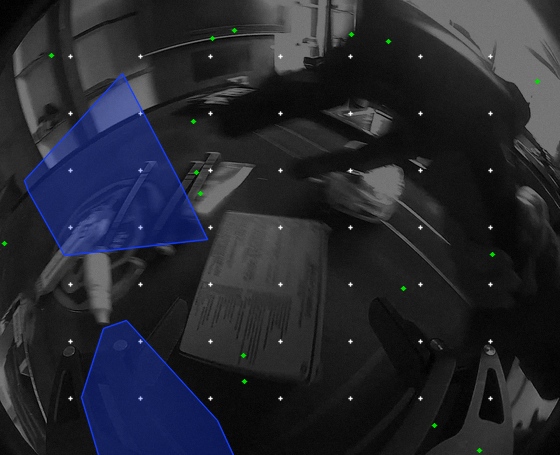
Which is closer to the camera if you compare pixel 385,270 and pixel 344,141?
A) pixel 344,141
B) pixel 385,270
B
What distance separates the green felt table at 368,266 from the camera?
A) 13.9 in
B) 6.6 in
B
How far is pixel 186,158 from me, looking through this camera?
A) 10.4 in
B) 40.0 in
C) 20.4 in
A
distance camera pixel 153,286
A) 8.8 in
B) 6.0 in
B
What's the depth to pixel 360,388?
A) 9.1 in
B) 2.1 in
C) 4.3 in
C
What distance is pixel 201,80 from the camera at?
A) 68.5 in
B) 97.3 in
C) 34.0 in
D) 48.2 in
D
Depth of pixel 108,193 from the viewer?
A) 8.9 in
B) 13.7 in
A
